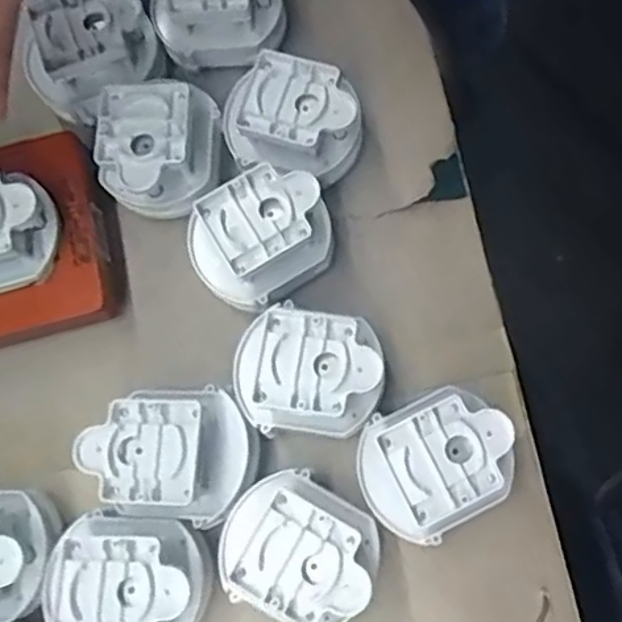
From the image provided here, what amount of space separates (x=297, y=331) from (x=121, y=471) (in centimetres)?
9.7

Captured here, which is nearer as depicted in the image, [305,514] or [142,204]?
[305,514]

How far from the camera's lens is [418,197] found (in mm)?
395

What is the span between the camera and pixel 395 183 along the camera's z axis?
0.400 metres

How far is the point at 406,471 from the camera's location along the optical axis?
323 mm

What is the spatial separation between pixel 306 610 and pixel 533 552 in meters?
0.113

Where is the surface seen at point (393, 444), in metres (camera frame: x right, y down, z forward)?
(0.037, 0.058, 0.327)

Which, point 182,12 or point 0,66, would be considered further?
point 182,12

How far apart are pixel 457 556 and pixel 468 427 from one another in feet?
0.244

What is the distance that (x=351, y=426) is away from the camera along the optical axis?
35.3 cm

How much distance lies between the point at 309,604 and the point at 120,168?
220 mm

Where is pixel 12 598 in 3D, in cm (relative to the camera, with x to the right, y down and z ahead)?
(-13.1, 12.7, 35.2)

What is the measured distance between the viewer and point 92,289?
1.257ft

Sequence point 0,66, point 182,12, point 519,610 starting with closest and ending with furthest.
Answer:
point 0,66 → point 519,610 → point 182,12

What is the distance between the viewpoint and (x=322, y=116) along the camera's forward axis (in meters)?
0.365

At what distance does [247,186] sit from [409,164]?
9.6 cm

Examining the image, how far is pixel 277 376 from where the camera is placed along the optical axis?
1.117ft

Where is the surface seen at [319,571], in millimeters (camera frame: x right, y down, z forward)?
(5, 109, 320)

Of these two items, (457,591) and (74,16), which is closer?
(457,591)

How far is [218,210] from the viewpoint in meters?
0.361

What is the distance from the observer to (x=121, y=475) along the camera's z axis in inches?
13.30

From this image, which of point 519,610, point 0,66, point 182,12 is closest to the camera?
point 0,66

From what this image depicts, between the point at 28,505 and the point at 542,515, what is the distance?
0.241 metres
